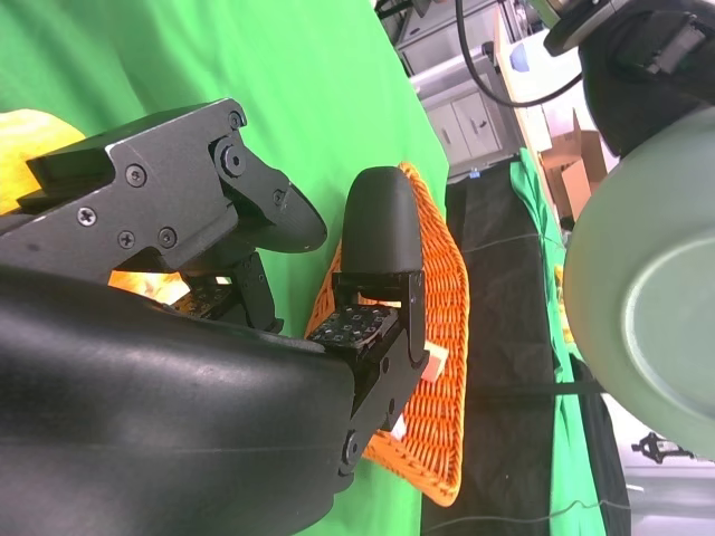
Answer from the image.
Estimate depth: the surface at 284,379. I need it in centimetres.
7.3 centimetres.
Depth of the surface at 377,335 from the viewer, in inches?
4.3 inches.
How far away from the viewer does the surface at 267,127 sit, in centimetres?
39.7 centimetres.
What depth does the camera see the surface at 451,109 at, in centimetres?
230.2 centimetres.
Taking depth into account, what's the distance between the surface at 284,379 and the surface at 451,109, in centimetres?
243.5 centimetres.
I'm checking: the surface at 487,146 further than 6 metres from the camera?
Nope.
